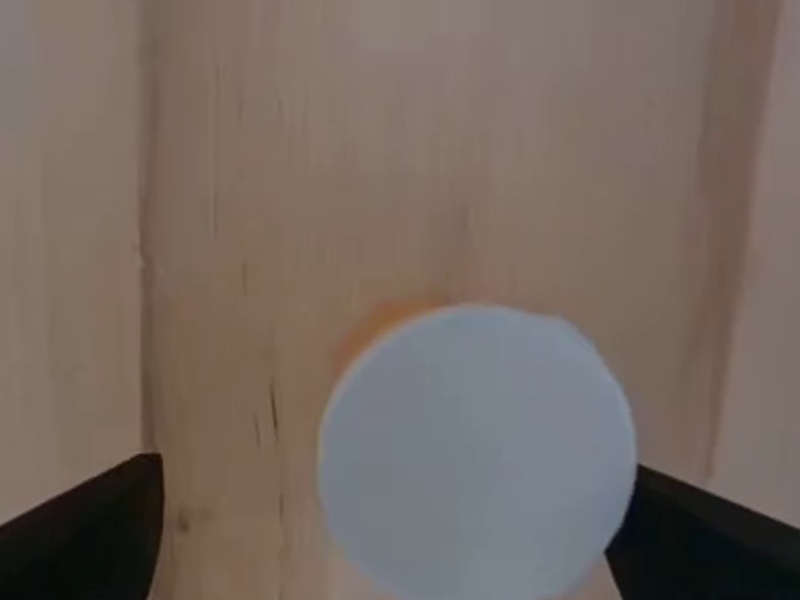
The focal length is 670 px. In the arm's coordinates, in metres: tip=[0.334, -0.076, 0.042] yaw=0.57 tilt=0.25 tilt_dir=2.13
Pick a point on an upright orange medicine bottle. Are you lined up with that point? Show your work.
Upright orange medicine bottle: at (479, 458)
Spot straight below the gripper: (393, 494)
Error right in the image ≈ 0.010 m
Error up in the image ≈ 0.009 m
Image right, in the arm's axes = (cos(yaw), sin(yaw)) = (cos(0.57), sin(0.57)) = (0.842, 0.540)
Image up, in the arm's axes = (-sin(yaw), cos(yaw)) = (-0.540, 0.842)
Move = error right × image right + error up × image up = 0.010 × (0.842, 0.540) + 0.009 × (-0.540, 0.842) = (0.004, 0.013) m
New position = tip + move = (0.334, -0.076) + (0.004, 0.013) = (0.338, -0.063) m
Distance to move = √(0.004² + 0.013²) = 0.014 m
Lined up (within 0.02 m)? 0.014 < 0.02, so yes
